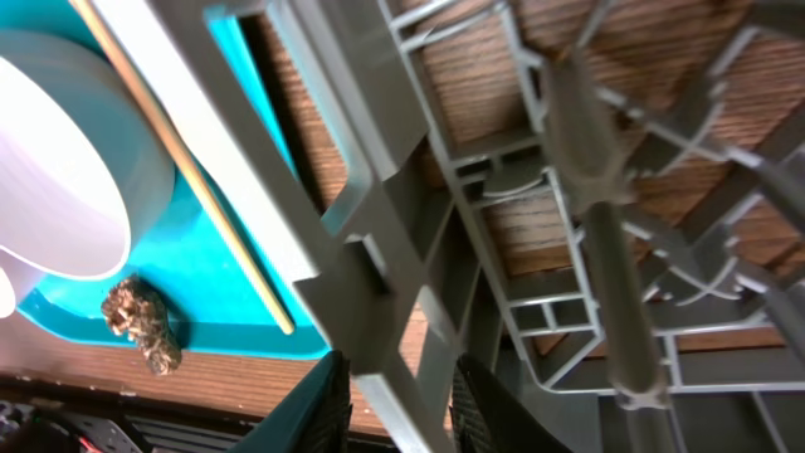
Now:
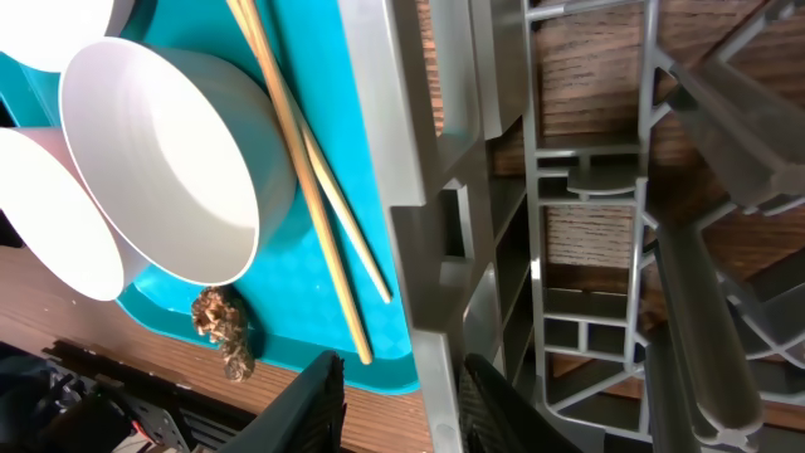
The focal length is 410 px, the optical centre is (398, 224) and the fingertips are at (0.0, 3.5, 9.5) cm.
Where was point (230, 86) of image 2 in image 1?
[70, 65]
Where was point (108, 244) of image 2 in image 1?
out of view
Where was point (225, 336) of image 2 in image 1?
[142, 331]
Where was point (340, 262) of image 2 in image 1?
[239, 238]
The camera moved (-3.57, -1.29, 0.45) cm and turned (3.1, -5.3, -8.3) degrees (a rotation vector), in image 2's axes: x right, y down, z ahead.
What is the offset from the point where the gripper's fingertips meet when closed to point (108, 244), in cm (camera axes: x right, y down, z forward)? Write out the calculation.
In image 1: out of view, so can't triangulate
Depth by eye: about 23.6 cm
Right of the camera: about -16.9 cm
Down from the camera: about 1.2 cm
From the fingertips = (right, down, depth) - fingertips = (-16.9, 1.2, 23.6) - (0.0, 3.5, 9.5) = (-16.9, -2.3, 14.1) cm
Between the fingers? no
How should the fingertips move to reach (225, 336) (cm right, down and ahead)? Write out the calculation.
In image 1: (142, 331)
Lens distortion: small
With the camera's turn undone = (142, 331) rotated by (-3.1, 5.3, 8.3) degrees = (176, 314)
Shift in x = 176 - 225 = -49 px
Pixels from centre = 176 - 398 = -222 px
Depth = (focal length * move right - pixels from centre * move ahead) / shift = (410 * (-3.57) - (-222) * 0.45) / (-49) = (-1463.7 - (-99.9)) / (-49) = -1363.8 / (-49) = 27.8 cm
Right of the camera = (x - centre x) * depth / focal length = (225 - 398) * 27.8 / 410 = -11.7 cm
Down from the camera = (y - centre y) * depth / focal length = (336 - 224) * 27.8 / 410 = 7.6 cm
From the fingertips = (right, down, depth) - fingertips = (-11.7, 7.6, 27.8) - (0.0, 3.5, 9.5) = (-11.7, 4.1, 18.3) cm
Between the fingers? no
